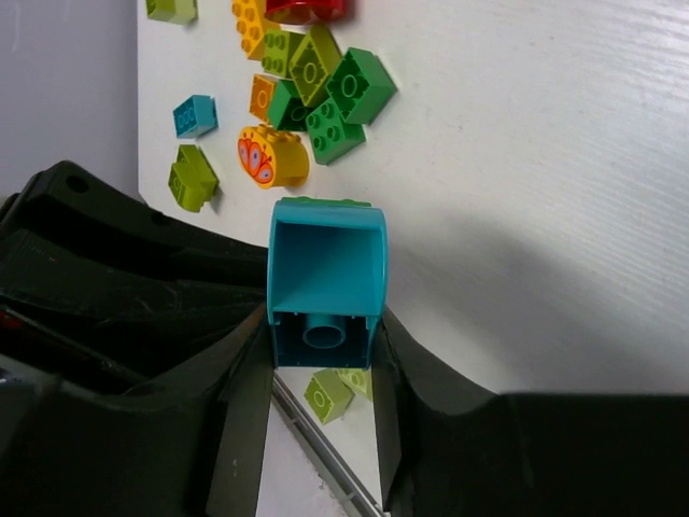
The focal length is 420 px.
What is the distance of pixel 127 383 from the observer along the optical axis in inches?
6.32

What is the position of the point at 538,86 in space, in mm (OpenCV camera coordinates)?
(91, -83, 196)

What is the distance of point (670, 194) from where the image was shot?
165 millimetres

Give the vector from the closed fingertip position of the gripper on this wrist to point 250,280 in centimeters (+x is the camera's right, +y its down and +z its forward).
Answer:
(-3.5, -1.0, 3.5)

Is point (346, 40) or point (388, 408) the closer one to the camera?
point (388, 408)

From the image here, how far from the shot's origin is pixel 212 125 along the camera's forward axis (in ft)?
1.454

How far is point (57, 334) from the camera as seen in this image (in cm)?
14.3

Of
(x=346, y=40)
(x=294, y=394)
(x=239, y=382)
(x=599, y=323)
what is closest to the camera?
(x=239, y=382)

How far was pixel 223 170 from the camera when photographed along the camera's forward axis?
45.5 centimetres

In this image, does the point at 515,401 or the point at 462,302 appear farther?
the point at 462,302

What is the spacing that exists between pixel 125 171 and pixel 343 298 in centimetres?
72.0

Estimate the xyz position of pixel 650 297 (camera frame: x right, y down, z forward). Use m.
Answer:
(0.129, 0.014, 0.176)

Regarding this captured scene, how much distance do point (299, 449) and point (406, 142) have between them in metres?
0.318

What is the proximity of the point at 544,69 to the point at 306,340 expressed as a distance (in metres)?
0.166

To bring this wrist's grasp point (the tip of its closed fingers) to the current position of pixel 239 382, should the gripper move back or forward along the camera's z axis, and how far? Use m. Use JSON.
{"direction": "back", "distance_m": 0.059}

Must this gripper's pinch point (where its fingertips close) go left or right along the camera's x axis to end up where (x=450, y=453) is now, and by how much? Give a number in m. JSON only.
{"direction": "right", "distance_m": 0.019}

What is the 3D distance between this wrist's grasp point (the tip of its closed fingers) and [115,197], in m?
0.099

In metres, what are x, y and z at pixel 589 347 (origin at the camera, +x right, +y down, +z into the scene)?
(0.116, 0.039, 0.198)

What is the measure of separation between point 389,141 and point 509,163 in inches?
3.35

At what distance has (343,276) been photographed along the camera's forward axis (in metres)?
0.126

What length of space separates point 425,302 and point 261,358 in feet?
0.571

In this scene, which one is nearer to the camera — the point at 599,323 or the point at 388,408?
the point at 388,408

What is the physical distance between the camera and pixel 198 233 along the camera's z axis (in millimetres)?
180

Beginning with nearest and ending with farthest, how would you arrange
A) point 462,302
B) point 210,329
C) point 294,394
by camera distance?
point 210,329 < point 462,302 < point 294,394

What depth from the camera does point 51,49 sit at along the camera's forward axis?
569mm

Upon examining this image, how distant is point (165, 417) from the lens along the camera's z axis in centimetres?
5.4

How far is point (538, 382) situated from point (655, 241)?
9.1 cm
